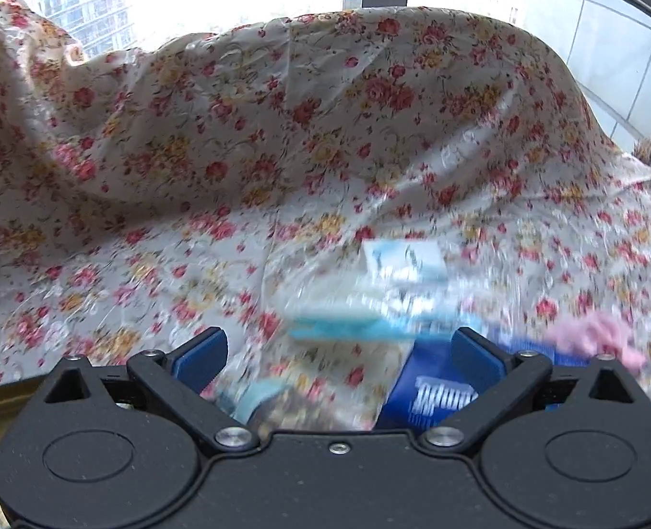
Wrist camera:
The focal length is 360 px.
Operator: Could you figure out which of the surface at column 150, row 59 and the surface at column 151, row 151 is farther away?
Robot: the surface at column 151, row 151
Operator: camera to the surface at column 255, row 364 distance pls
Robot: 25.7 cm
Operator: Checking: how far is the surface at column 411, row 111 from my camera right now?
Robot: 34.7 cm
